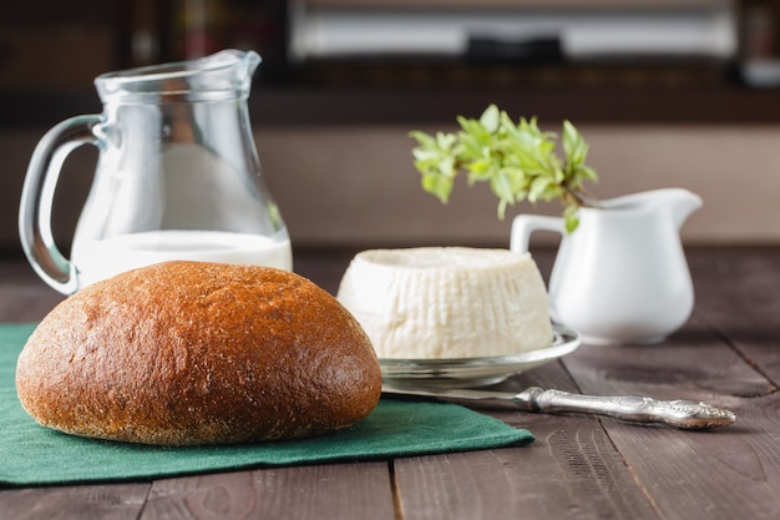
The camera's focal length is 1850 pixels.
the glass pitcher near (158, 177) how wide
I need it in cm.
16.3 cm
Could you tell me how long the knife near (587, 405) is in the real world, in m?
0.198 m
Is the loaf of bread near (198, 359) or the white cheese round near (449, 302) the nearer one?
the loaf of bread
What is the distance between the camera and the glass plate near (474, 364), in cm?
109.1 cm
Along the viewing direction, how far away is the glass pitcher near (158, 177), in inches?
46.0 in
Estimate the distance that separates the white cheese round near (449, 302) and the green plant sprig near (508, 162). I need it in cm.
17.1 cm
